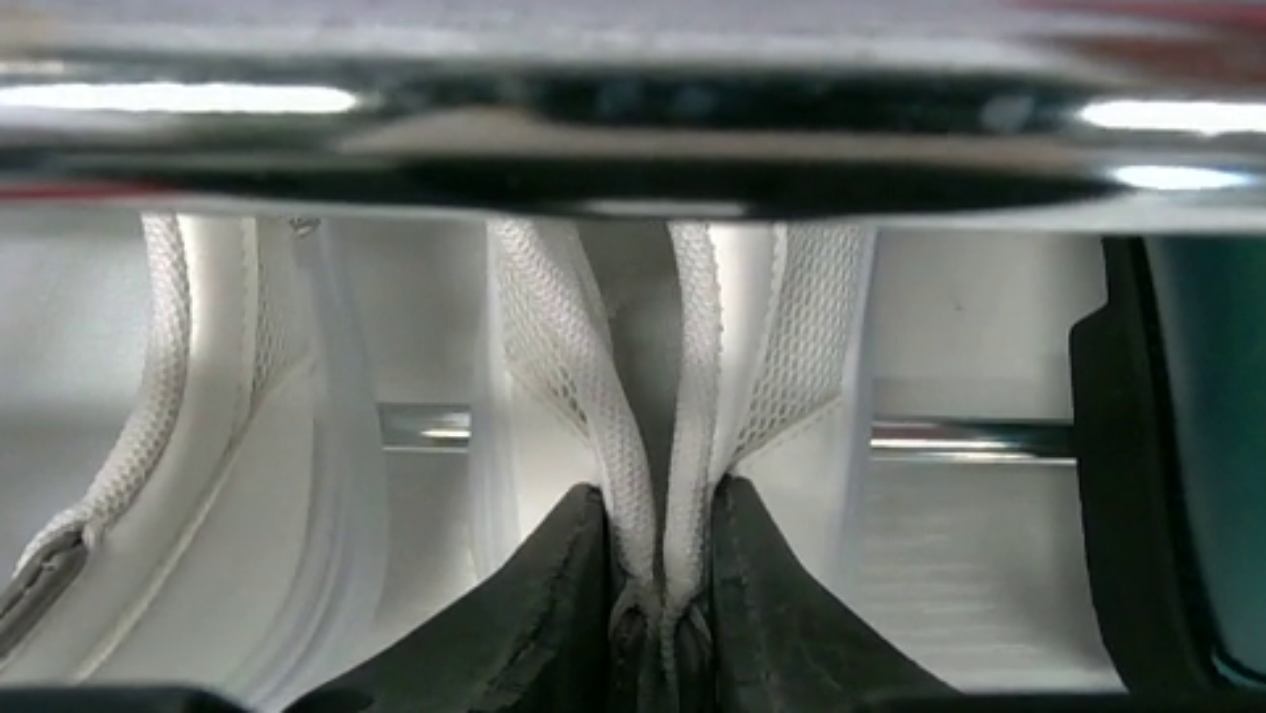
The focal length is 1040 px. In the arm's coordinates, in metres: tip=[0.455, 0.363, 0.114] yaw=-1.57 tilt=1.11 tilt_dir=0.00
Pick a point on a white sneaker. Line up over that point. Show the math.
White sneaker: pixel (201, 340)
Where the gripper would land: (663, 507)
Error right in the image ≈ -0.056 m
Error up in the image ≈ 0.019 m
Image right, in the arm's axes = (cos(yaw), sin(yaw)) = (cos(-1.57), sin(-1.57)) = (0.001, -1.000)
Image up, in the arm's axes = (-sin(yaw), cos(yaw)) = (1.000, 0.001)
Move = error right * image right + error up * image up = -0.056 * (0.001, -1.000) + 0.019 * (1.000, 0.001) = (0.019, 0.056) m
Goal = tip + move = (0.455, 0.363) + (0.019, 0.056) = (0.474, 0.419) m
Length of the move = sqrt(0.019^2 + 0.056^2) = 0.059 m
Lined up before moving (within 0.02 m)? 0.059 >= 0.02, so no
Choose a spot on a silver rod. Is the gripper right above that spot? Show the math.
Silver rod: pixel (177, 88)
Where the gripper would land: (663, 507)
Error right in the image ≈ -0.024 m
Error up in the image ≈ 0.014 m
Image right, in the arm's axes = (cos(yaw), sin(yaw)) = (cos(-1.57), sin(-1.57)) = (0.001, -1.000)
Image up, in the arm's axes = (-sin(yaw), cos(yaw)) = (1.000, 0.001)
Move = error right * image right + error up * image up = -0.024 * (0.001, -1.000) + 0.014 * (1.000, 0.001) = (0.014, 0.024) m
Goal = tip + move = (0.455, 0.363) + (0.014, 0.024) = (0.469, 0.387) m
Length of the move = sqrt(0.014^2 + 0.024^2) = 0.028 m
Lined up (within 0.02 m)? 0.028 >= 0.02, so no
